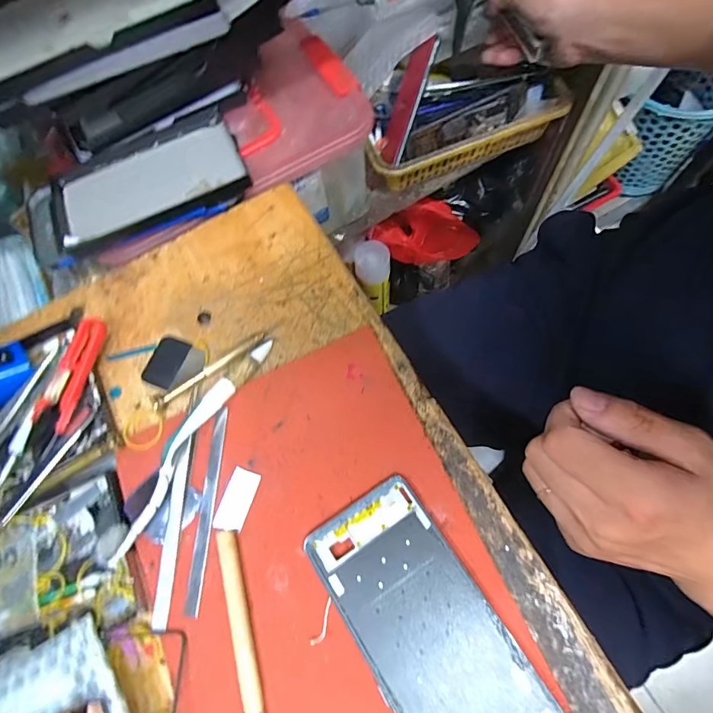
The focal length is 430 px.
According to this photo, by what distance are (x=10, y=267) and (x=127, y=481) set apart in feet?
1.097

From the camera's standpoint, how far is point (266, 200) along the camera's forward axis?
0.362 metres

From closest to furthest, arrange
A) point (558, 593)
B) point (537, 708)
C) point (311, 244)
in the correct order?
point (537, 708)
point (558, 593)
point (311, 244)

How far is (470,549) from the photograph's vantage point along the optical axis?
26.3 cm

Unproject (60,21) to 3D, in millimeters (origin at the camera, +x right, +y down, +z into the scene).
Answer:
(-240, -271, 348)

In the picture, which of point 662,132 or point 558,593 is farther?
point 662,132

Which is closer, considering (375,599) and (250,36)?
(375,599)

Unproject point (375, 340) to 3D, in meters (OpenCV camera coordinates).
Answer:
(0.014, -0.012, 0.314)

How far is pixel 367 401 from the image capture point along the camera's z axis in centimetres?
29.9

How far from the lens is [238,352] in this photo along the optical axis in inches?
12.44

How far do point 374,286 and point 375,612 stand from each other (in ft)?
1.988

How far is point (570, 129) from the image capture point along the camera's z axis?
0.576 metres

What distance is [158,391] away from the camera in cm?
31.3

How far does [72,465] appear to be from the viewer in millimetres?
288

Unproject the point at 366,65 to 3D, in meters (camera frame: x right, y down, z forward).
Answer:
(0.012, -0.337, 0.498)

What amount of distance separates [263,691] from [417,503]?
13.5 centimetres

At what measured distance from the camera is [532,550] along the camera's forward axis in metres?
0.264

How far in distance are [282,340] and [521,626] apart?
238 mm

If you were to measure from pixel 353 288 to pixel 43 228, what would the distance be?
30.4 centimetres

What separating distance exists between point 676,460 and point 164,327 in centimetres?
33.9

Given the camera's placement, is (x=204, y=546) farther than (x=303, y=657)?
Yes

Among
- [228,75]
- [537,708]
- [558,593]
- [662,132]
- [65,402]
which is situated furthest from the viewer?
[662,132]

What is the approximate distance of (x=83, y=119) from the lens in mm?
379
